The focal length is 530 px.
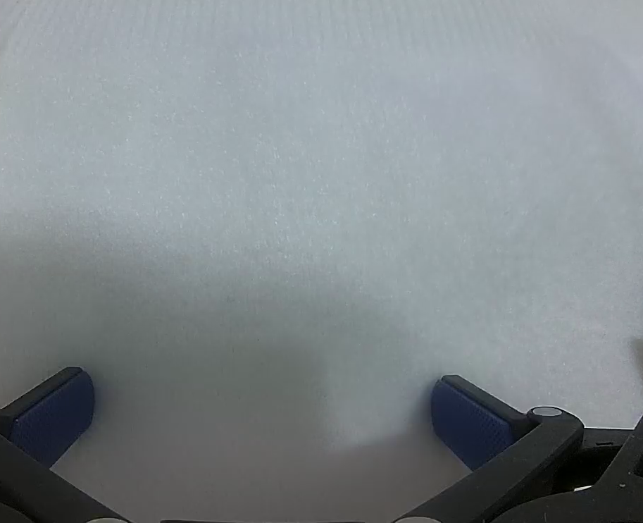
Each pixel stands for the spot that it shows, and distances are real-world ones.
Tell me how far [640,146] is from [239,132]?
0.163 metres

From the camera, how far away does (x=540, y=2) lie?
0.202 metres

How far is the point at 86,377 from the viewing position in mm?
128

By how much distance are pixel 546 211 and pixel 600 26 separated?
11.3 cm

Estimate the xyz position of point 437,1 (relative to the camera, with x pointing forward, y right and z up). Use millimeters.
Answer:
(191, 49, 104)

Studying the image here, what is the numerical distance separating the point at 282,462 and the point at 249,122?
0.350 feet

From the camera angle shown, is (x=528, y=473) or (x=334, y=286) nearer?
(x=528, y=473)

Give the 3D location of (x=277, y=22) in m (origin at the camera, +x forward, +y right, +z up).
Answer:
(0.179, -0.015, 0.087)

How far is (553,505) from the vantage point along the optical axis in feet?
0.215

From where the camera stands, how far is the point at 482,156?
174 mm

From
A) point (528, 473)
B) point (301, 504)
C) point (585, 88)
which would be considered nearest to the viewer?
point (528, 473)

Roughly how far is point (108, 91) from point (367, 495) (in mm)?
156

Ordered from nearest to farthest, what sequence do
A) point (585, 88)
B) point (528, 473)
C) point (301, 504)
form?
point (528, 473)
point (301, 504)
point (585, 88)

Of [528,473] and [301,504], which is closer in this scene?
[528,473]

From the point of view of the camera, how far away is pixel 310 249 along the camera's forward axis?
157 millimetres

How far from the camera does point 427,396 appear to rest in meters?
0.153

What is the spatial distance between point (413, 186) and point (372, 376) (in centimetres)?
6.1

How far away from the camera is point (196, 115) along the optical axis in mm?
166

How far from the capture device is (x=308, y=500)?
143 mm

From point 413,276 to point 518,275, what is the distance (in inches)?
1.47

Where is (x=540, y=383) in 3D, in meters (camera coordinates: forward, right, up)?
(0.158, 0.072, -0.039)

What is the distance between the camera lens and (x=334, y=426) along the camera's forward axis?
148 mm
